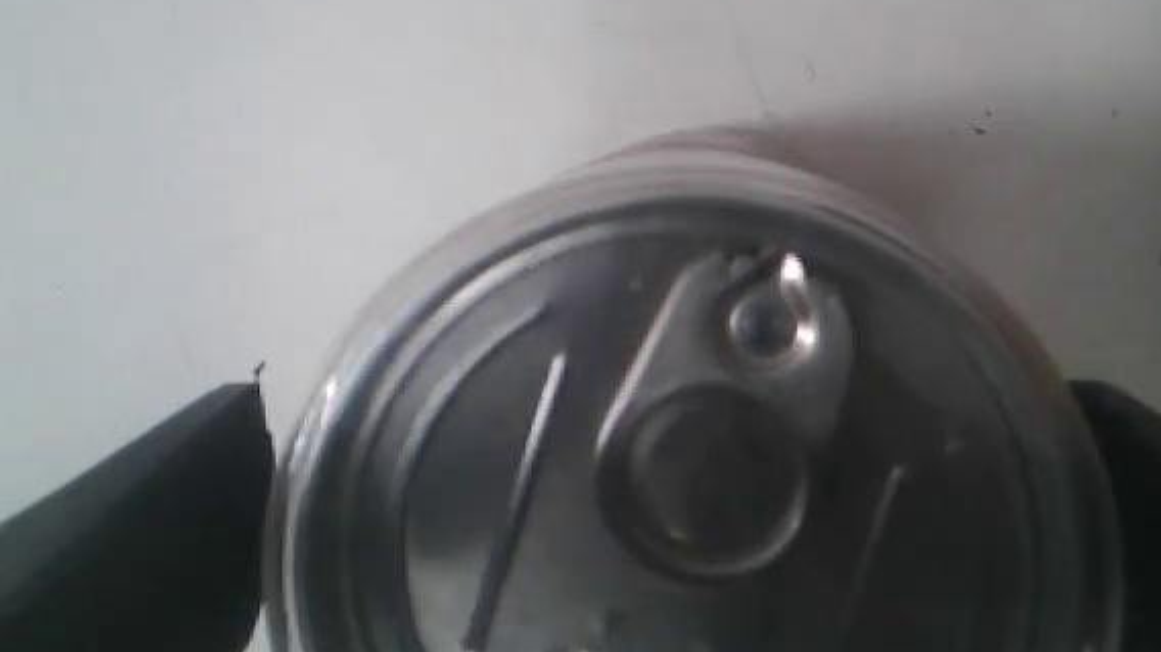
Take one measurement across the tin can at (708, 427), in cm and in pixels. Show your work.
Real span ≈ 6.8 cm
Edge pixels: (299, 427), (1082, 427)
Apparent span = 1082 - 299 = 783 px
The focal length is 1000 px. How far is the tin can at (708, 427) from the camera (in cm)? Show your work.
Distance from the camera = focal length * real span / apparent span = 1000 * 6.8 / 783 = 8.7 cm
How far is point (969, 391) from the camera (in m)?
0.09
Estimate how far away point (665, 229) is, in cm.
8.6
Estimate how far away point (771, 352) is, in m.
0.09
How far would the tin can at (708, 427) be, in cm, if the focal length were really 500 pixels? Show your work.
Distance from the camera = focal length * real span / apparent span = 500 * 6.8 / 783 = 4.3 cm
